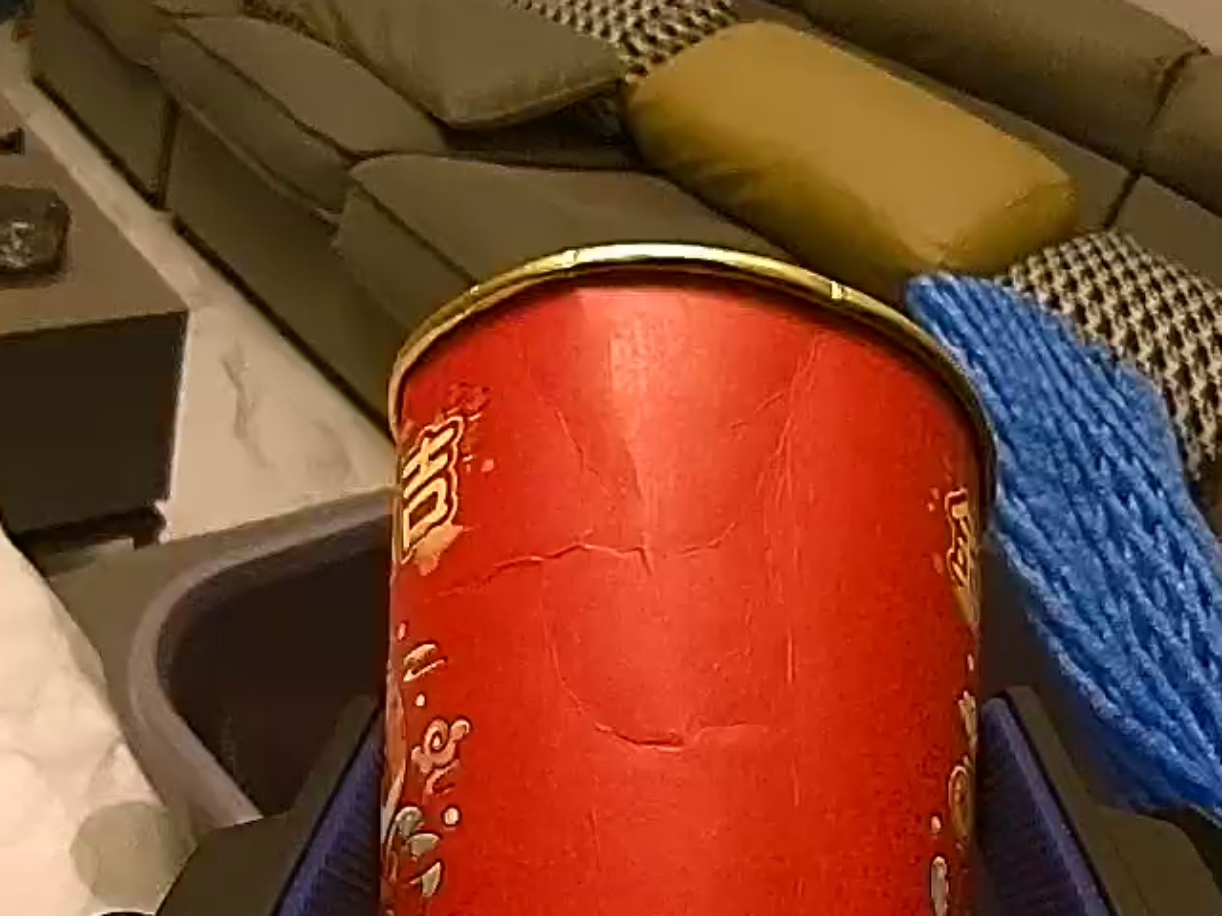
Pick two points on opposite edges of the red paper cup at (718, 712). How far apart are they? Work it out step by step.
Real span ≈ 5.5 cm
Edge pixels: (387, 706), (974, 717)
Span in pixels = √((974 − 387)² + (717 − 706)²) = 587 px
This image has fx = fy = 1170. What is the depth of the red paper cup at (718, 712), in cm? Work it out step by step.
Depth = focal length × real span ÷ span in pixels = 1170 × 5.5 ÷ 587 = 11.0 cm
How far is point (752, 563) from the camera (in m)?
0.10
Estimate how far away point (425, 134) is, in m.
1.55
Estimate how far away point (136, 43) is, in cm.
183.6
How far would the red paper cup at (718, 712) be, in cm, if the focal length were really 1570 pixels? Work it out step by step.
Depth = focal length × real span ÷ span in pixels = 1570 × 5.5 ÷ 587 = 14.7 cm
